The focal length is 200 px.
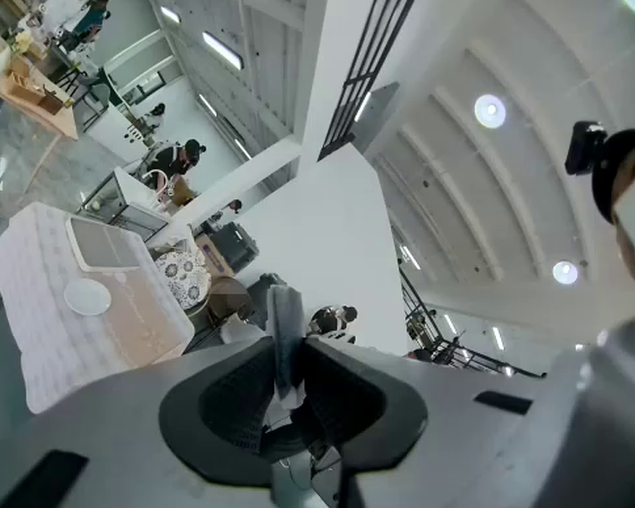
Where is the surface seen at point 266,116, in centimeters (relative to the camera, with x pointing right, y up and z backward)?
(-76.1, 226.6, -275.7)

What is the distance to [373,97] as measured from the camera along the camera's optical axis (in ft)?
14.580

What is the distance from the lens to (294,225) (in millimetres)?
3151

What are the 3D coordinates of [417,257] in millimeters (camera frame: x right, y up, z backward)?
(4092, -179, -7875)

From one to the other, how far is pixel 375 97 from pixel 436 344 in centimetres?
709.9

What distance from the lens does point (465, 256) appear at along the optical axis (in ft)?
19.970

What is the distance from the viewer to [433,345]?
543.9cm

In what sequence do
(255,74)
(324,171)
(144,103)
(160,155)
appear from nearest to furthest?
(160,155) → (255,74) → (324,171) → (144,103)

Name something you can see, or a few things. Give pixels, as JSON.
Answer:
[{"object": "plate", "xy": [85, 298]}]

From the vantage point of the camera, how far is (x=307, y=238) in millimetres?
3188

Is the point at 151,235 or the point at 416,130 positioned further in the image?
the point at 416,130

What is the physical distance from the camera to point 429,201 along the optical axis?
19.894 feet

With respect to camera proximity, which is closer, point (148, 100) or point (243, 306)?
point (243, 306)

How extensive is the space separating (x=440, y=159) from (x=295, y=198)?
4484mm

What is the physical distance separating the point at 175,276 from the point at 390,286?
3282 millimetres

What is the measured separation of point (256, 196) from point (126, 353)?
17.739ft

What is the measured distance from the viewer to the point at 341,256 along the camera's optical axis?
129.95 inches

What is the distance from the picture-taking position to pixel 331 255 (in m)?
3.261
